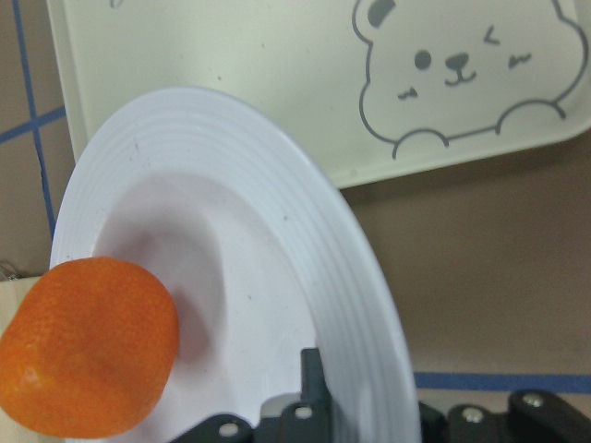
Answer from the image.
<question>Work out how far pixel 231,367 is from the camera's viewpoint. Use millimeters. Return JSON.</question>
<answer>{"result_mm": 166}</answer>
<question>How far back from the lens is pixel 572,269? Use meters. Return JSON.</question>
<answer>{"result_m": 0.215}</answer>
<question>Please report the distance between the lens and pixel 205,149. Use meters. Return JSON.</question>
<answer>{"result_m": 0.134}</answer>
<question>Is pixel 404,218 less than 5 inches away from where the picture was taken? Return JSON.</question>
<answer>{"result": false}</answer>
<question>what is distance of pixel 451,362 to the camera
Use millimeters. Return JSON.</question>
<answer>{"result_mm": 246}</answer>
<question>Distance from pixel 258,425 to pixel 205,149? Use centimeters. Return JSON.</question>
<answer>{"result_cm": 8.1}</answer>
